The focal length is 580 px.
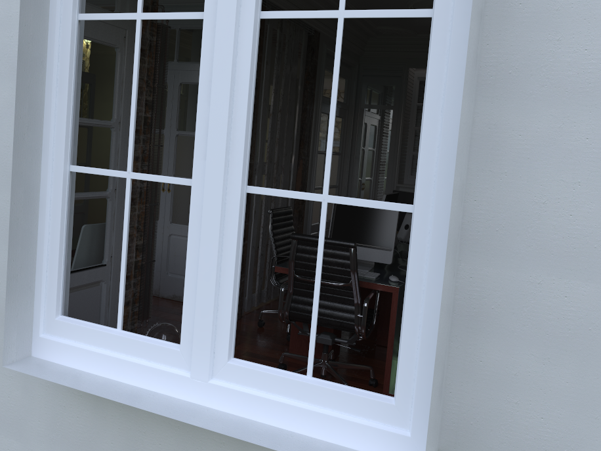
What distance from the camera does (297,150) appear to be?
6.00m

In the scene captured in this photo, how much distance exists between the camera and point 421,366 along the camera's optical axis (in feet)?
5.39

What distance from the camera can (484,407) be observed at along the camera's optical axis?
1.72 m

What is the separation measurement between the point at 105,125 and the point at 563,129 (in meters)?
2.70

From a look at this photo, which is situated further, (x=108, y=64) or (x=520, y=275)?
(x=108, y=64)

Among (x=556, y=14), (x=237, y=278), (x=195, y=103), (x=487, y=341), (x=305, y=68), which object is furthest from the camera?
(x=305, y=68)

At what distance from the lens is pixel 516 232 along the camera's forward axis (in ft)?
5.38

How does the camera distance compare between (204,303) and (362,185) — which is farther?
(362,185)

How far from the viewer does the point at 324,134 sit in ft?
22.0

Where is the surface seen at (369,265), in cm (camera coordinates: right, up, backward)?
(50, -29, -424)

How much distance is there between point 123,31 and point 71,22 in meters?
1.53

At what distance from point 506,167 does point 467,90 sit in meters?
0.28

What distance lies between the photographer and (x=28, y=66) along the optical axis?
2011 millimetres

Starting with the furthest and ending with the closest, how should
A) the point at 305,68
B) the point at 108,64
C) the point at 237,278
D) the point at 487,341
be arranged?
the point at 305,68, the point at 108,64, the point at 237,278, the point at 487,341

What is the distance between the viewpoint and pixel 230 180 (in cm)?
184

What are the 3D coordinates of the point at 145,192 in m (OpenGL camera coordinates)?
(-1.03, 0.22, -3.87)

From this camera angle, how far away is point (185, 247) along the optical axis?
5526 millimetres

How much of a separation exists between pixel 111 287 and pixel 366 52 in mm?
4812

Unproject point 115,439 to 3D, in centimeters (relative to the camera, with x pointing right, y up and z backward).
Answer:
(-71, -82, -228)

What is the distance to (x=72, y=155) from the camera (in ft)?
7.01

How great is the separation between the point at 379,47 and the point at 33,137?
5.78 metres

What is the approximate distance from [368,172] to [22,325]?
22.4 ft

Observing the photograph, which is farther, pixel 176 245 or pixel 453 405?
pixel 176 245
